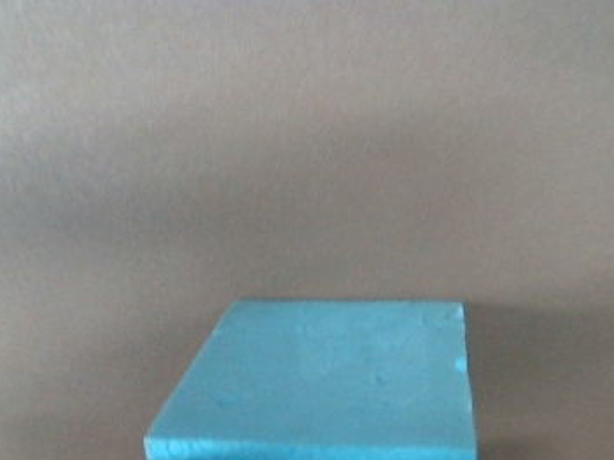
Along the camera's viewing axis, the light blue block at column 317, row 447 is 5 inches out.
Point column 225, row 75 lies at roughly 6 inches from the camera.
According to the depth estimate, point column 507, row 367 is 7 inches from the camera.
